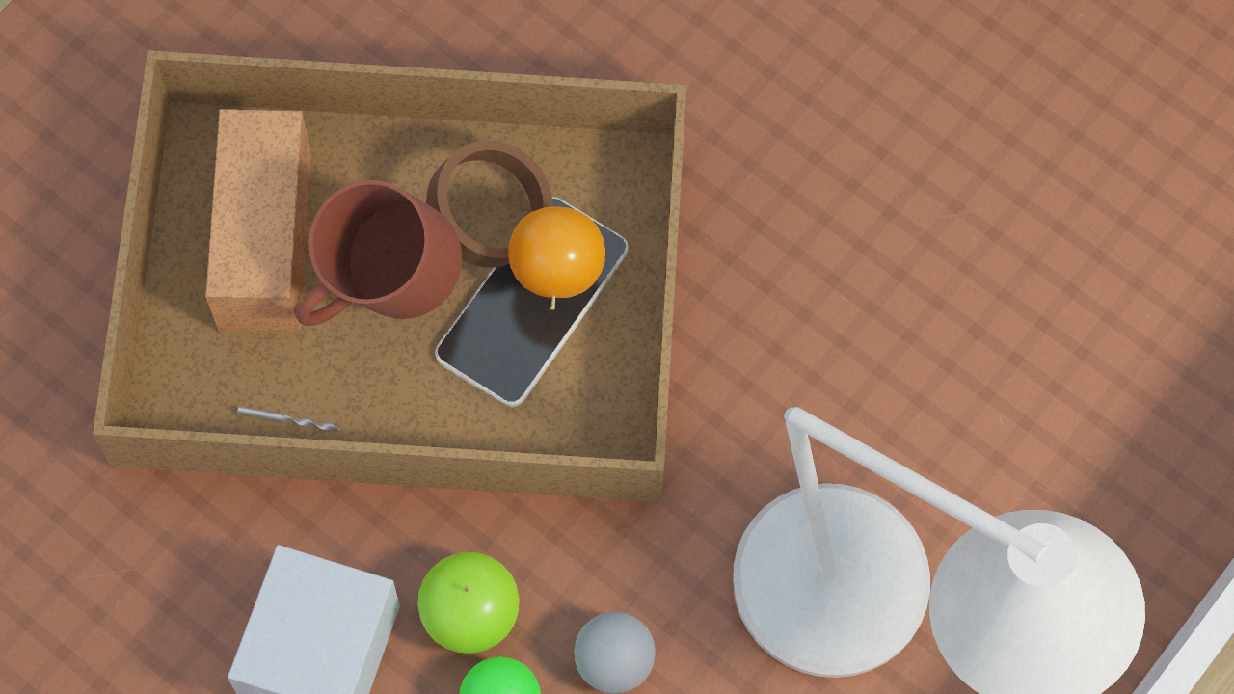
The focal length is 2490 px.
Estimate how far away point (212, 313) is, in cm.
181.2
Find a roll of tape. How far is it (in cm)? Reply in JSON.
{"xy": [505, 160], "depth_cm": 186.2}
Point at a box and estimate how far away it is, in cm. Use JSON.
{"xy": [258, 221], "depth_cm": 180.1}
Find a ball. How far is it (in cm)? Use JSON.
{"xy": [614, 653], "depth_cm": 171.4}
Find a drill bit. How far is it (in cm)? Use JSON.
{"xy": [284, 418], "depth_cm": 182.0}
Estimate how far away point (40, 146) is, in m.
1.901
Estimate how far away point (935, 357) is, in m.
1.854
